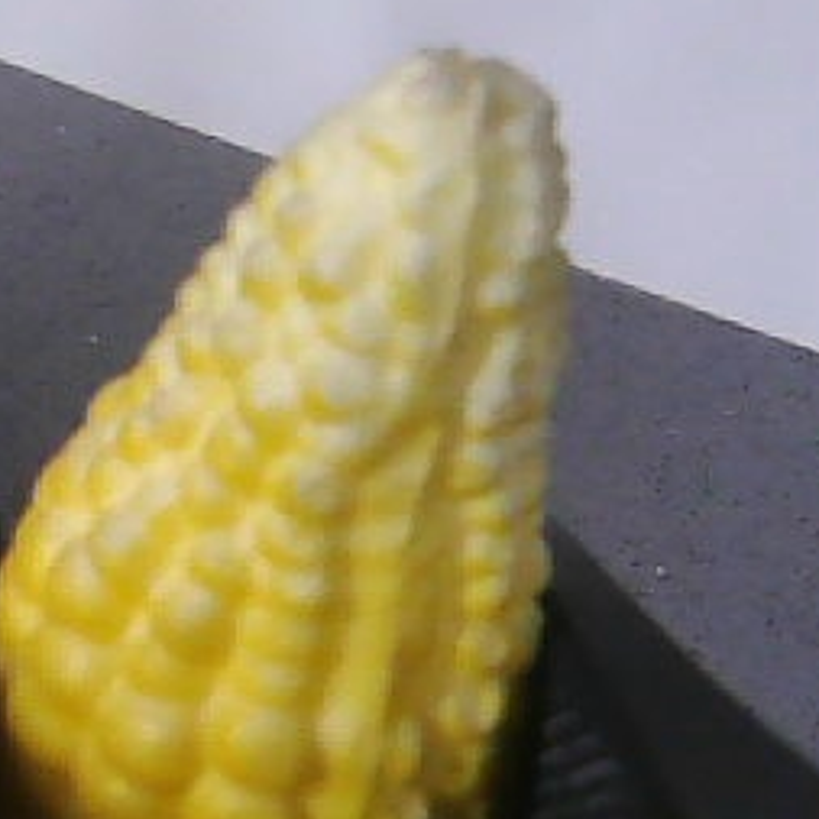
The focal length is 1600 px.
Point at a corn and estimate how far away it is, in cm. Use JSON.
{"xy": [263, 623], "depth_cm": 9.4}
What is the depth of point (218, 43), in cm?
84.9
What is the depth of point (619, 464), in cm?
67.7
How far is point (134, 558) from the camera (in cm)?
9.6
